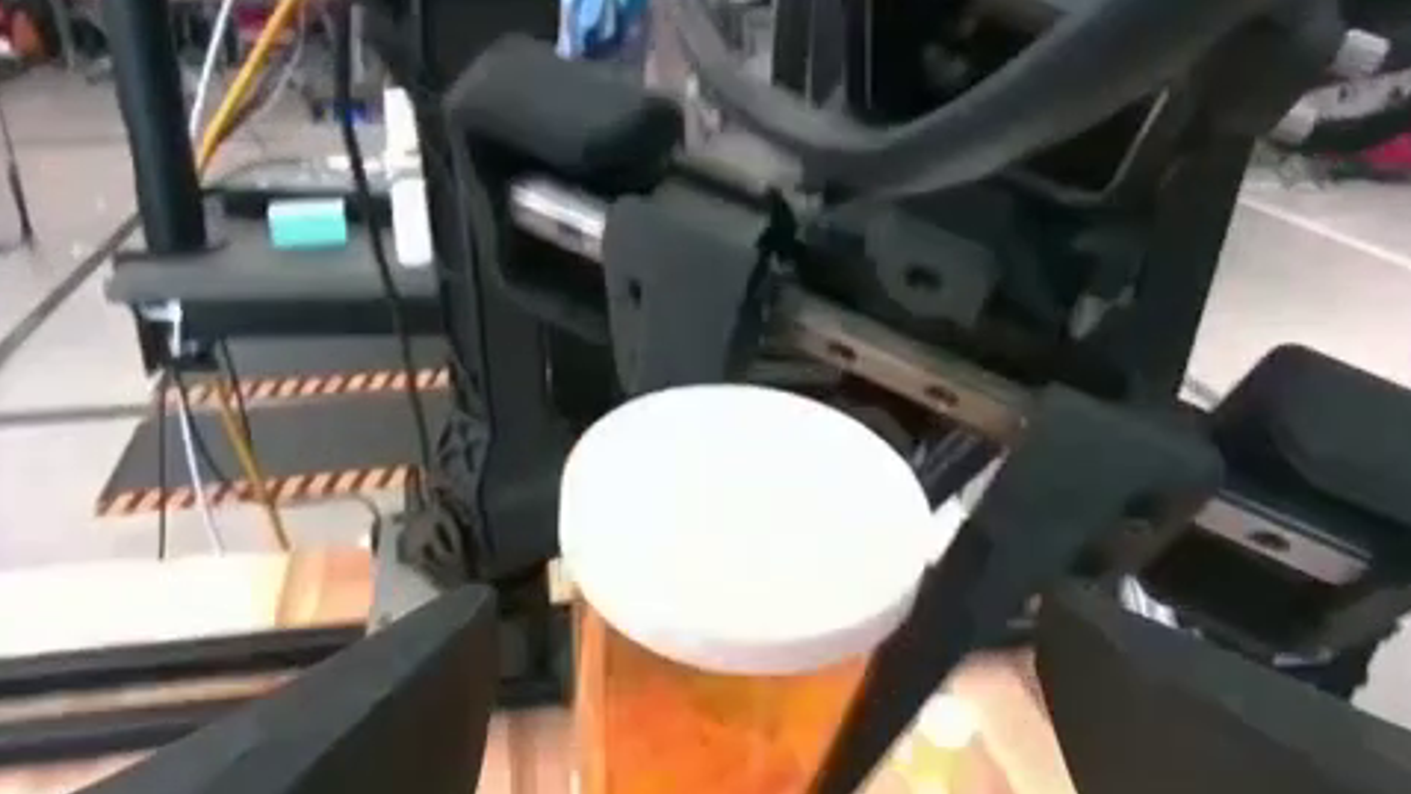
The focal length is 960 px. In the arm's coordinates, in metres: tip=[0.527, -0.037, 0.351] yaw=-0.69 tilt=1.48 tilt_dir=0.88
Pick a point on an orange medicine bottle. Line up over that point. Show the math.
Orange medicine bottle: pixel (745, 512)
Spot straight below the gripper: (772, 627)
Offset right in the image ≈ -0.003 m
Offset up in the image ≈ 0.010 m
Image right, in the arm's axes = (cos(yaw), sin(yaw)) = (cos(-0.69), sin(-0.69)) = (0.771, -0.637)
Image up, in the arm's axes = (-sin(yaw), cos(yaw)) = (0.637, 0.771)
Move = offset right × image right + offset up × image up = -0.003 × (0.771, -0.637) + 0.010 × (0.637, 0.771) = (0.004, 0.010) m
Goal = tip + move = (0.527, -0.037) + (0.004, 0.010) = (0.531, -0.027) m
Length of the move = √(0.004² + 0.010²) = 0.011 m
Lined up before moving (within 0.02 m)? 0.011 < 0.02, so yes
